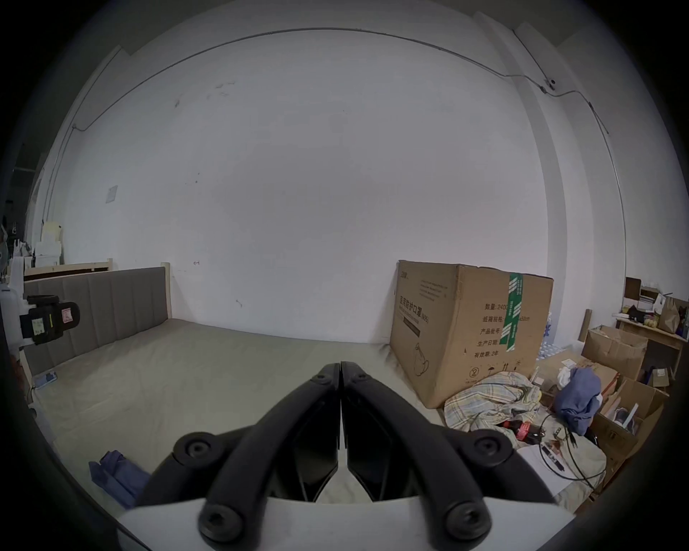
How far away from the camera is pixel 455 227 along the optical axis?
44.35 inches

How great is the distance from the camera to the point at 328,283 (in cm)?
113.2

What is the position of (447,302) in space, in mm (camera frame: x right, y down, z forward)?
(317, 82, 575)

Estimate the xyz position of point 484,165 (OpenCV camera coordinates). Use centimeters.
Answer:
(99.7, -78.6, 108.5)

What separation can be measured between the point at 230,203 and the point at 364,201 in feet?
2.648

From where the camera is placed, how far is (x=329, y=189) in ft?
3.553

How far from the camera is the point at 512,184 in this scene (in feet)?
3.622

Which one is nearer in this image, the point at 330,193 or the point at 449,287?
the point at 449,287

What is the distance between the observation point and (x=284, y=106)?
101.3cm

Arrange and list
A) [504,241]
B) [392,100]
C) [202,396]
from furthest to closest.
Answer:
[504,241] → [392,100] → [202,396]

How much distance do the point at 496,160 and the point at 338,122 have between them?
118.3 cm

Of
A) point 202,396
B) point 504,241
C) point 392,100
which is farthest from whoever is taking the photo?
point 504,241

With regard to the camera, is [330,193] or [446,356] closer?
[446,356]

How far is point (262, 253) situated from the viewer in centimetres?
110.2

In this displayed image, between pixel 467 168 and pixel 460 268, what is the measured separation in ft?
3.370

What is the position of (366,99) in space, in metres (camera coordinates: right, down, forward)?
(0.149, -1.180, 1.026)

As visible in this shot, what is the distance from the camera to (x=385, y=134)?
1.057m

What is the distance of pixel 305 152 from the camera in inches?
41.56

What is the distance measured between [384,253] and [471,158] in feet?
3.117

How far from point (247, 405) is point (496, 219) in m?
1.692

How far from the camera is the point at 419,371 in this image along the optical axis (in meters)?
0.691

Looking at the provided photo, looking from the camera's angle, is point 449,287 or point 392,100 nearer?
point 449,287

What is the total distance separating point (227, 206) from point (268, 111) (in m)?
0.718
